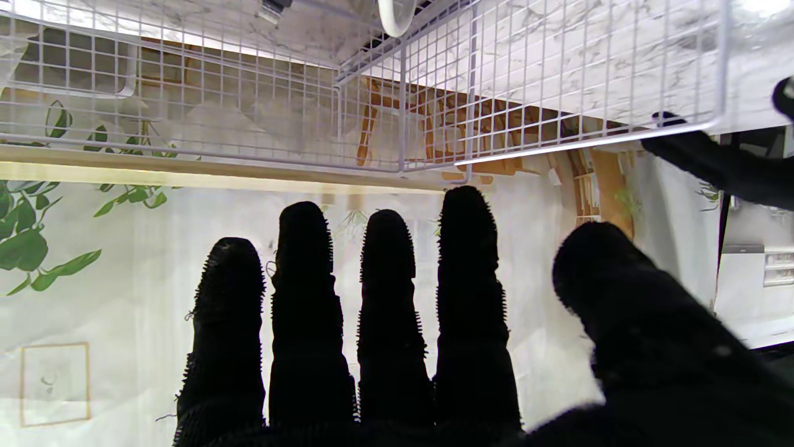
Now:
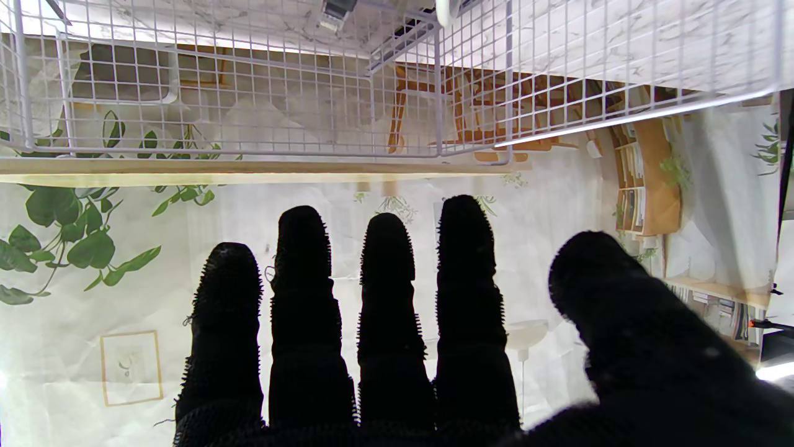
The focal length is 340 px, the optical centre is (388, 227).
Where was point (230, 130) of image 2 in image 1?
[192, 130]
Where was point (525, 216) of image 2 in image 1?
hidden
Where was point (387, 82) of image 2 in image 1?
[362, 94]
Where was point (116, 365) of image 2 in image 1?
[38, 380]
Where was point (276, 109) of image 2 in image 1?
[242, 113]
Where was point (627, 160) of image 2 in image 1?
[585, 189]
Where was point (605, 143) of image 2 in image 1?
[565, 171]
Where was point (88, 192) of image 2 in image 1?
[23, 185]
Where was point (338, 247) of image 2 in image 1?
hidden
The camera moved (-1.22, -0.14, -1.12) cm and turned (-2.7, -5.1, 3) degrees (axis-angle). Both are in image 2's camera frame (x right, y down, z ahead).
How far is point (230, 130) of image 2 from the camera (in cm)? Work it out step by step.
Match in image 1: (192, 130)
Lens distortion: small
Without the rotation = (192, 130) rotated by (2.7, 5.1, -3) degrees = (223, 127)
Parallax in x = 223 - 230 = -7 px, too small to triangulate
Estimated depth ≈ 65.0 cm
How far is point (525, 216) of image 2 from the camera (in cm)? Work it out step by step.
Match in image 1: hidden, so can't triangulate
Estimated depth ≈ 80.1 cm
